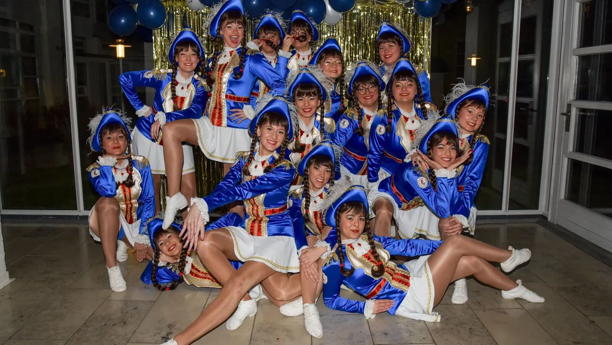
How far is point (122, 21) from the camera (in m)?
4.42
